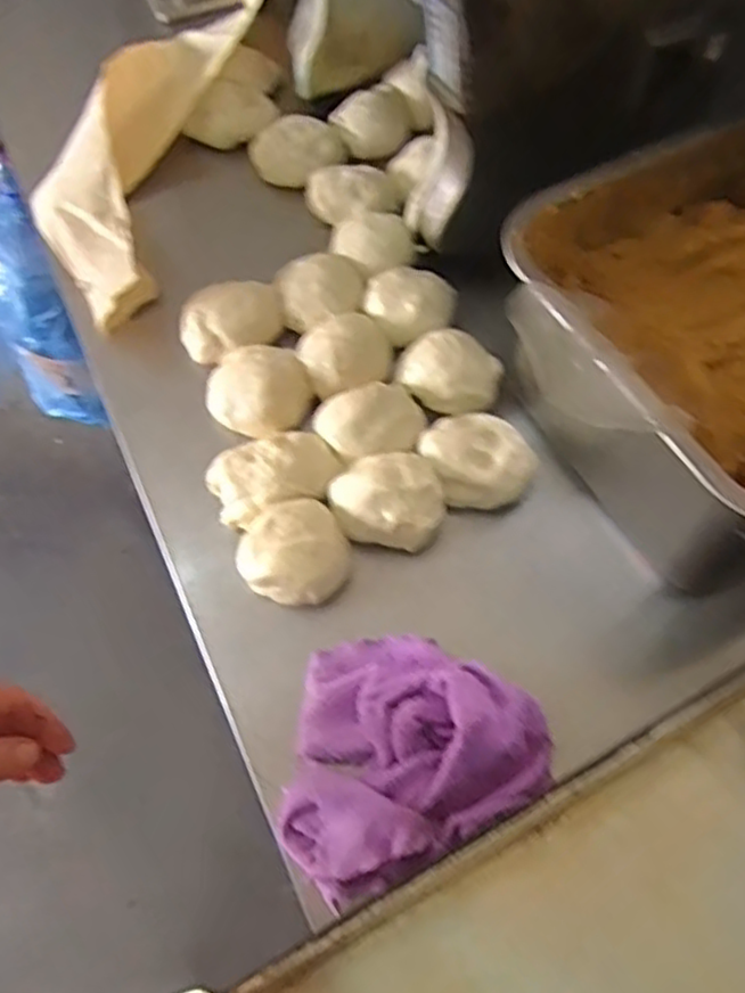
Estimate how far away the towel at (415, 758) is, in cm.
45.0
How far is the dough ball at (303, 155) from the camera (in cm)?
70.4
